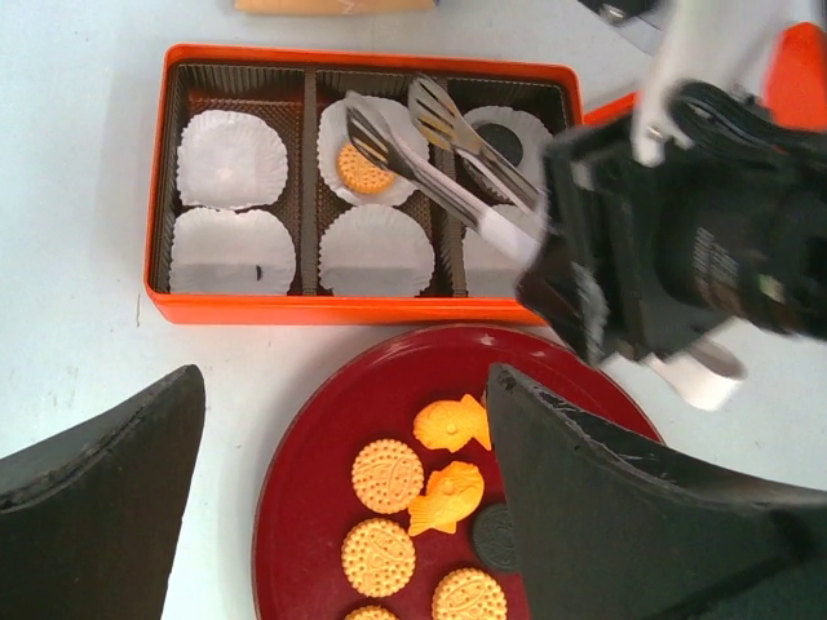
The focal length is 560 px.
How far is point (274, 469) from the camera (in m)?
0.363
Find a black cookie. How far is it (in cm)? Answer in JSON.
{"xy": [494, 536], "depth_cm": 37.3}
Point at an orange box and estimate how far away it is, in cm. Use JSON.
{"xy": [220, 76], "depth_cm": 43.2}
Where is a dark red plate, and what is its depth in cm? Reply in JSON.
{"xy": [425, 367], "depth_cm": 41.0}
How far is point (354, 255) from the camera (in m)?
0.423
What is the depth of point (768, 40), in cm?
18.8
